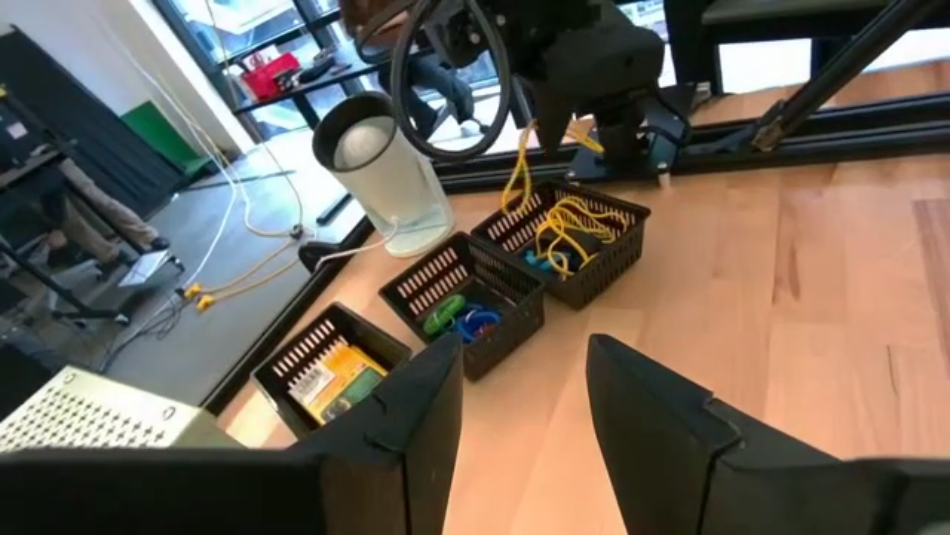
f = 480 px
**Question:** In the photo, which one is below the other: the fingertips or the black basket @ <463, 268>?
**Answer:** In the photo, the fingertips are below the black basket @ <463, 268>.

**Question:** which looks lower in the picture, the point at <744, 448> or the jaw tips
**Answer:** In the picture, the point at <744, 448> appears lower than the jaw tips.

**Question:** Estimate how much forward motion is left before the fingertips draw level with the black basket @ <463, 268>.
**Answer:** 41.1 cm forward.

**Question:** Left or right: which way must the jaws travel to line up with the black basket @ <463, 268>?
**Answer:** Looks like left.

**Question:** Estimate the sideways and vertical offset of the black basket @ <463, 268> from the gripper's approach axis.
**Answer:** Go 2.9 cm left and 12.4 cm down.

